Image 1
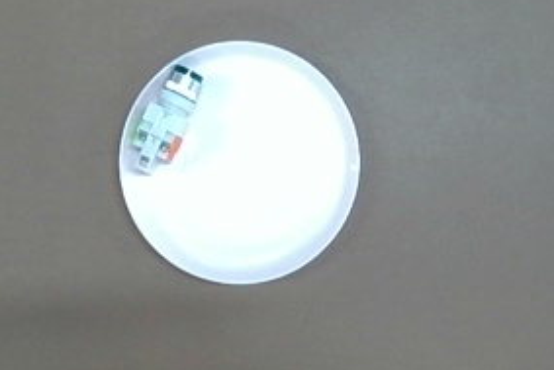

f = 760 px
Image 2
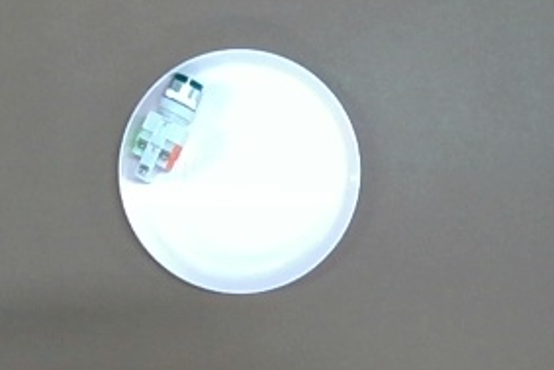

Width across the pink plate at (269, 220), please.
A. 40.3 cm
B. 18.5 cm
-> B
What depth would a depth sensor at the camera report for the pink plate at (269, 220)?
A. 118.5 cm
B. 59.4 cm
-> B
